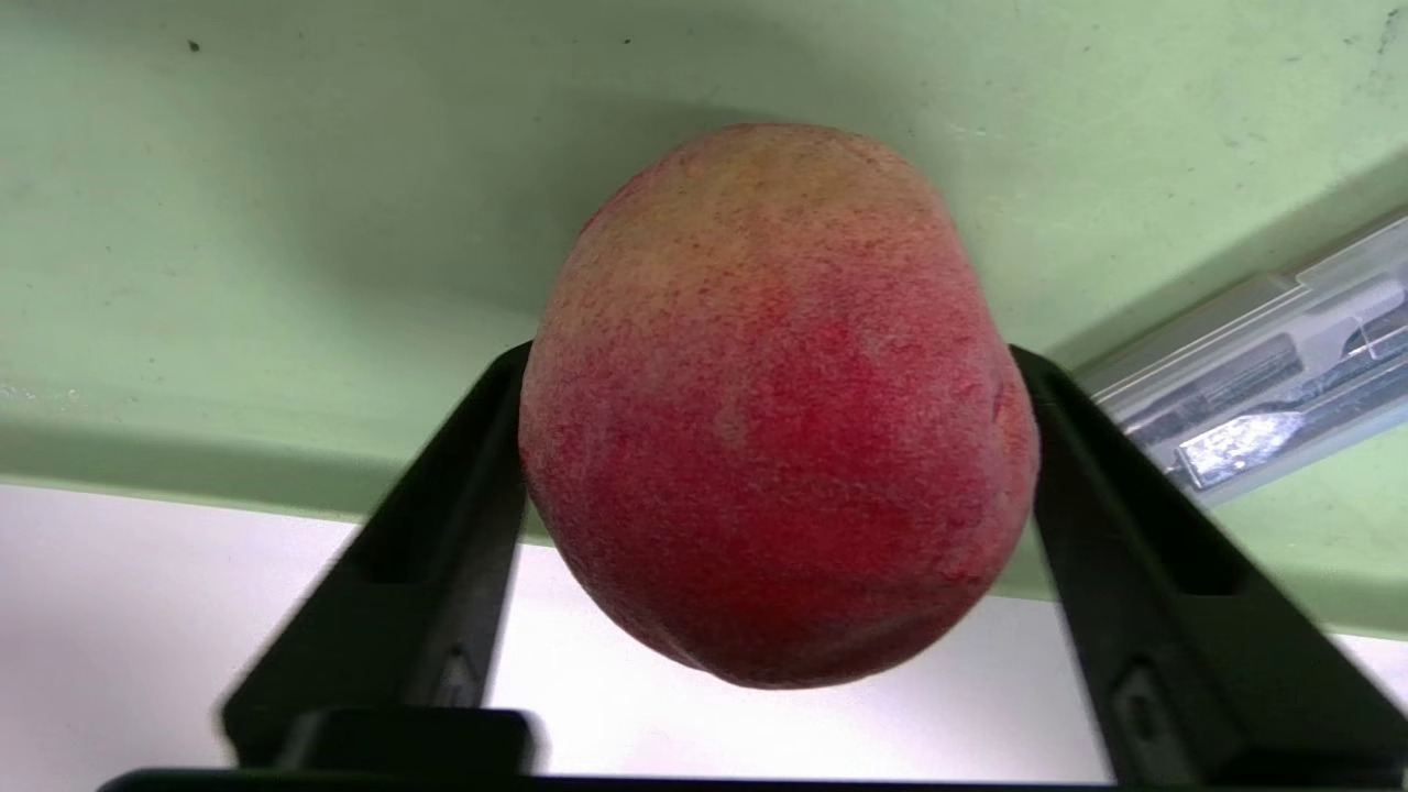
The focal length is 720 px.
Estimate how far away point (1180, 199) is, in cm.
11.9
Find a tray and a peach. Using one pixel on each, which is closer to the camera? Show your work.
Tray: pixel (274, 219), depth ≈ 12.5 cm
Peach: pixel (774, 407), depth ≈ 7.4 cm
Depths: 7.4 < 12.5
Closer: peach
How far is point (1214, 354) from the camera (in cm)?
12.4
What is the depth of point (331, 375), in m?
0.142
